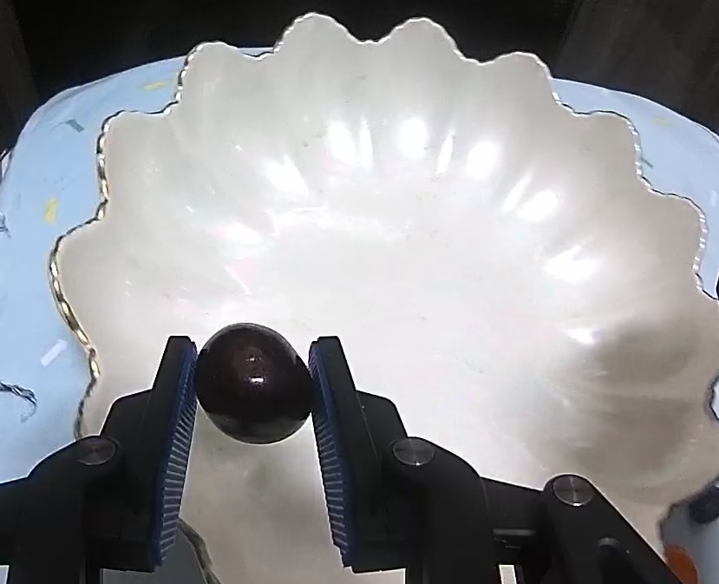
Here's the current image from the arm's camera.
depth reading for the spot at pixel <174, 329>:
19.9 centimeters.
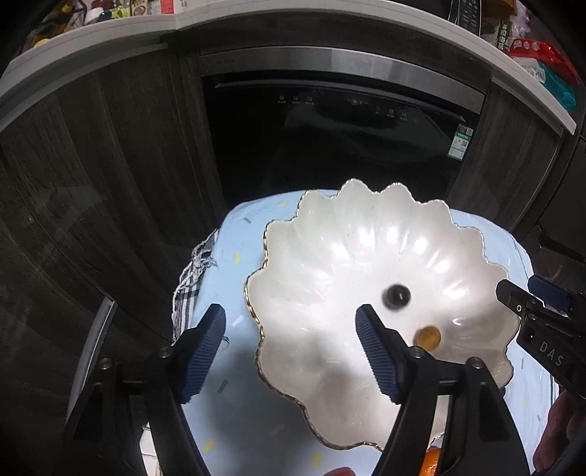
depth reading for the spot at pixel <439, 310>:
21.2 centimeters.
